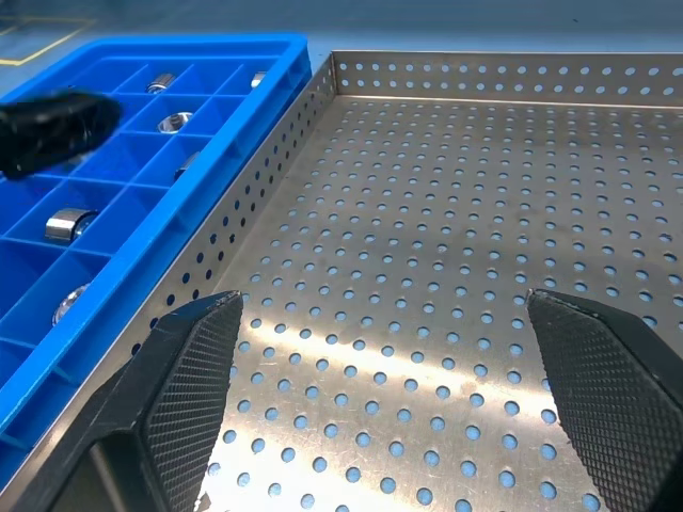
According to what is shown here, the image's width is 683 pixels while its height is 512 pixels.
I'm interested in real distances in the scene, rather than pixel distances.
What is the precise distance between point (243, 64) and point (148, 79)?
0.394 feet

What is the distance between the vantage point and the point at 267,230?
1.054 feet

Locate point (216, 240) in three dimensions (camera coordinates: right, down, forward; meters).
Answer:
(-0.078, -0.010, 0.278)

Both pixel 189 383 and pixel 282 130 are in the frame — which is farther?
pixel 282 130

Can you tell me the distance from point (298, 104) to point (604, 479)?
340 millimetres

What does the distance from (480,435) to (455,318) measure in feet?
0.222

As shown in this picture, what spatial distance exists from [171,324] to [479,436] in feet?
0.587

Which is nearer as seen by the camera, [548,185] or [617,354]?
[617,354]

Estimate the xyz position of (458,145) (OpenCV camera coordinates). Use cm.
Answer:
(10.6, -9.4, 36.2)

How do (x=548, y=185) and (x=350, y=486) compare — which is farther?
(x=548, y=185)

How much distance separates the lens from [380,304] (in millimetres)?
264

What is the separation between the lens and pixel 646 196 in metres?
0.292

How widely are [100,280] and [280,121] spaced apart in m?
0.186

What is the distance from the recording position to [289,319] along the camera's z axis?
0.267 m

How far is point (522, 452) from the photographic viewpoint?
0.197m

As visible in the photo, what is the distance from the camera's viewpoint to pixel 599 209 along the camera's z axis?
290mm

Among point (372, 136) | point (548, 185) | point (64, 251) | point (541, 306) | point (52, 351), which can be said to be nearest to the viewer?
point (541, 306)

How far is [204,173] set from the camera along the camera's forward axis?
26.6cm

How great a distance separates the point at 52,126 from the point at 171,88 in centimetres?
21.3

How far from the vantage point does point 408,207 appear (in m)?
0.321

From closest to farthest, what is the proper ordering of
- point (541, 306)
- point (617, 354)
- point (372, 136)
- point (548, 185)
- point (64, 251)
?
point (617, 354) < point (541, 306) < point (64, 251) < point (548, 185) < point (372, 136)

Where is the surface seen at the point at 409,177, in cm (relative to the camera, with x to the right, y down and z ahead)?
(6.0, -6.3, 34.4)

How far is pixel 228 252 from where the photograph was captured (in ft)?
0.970
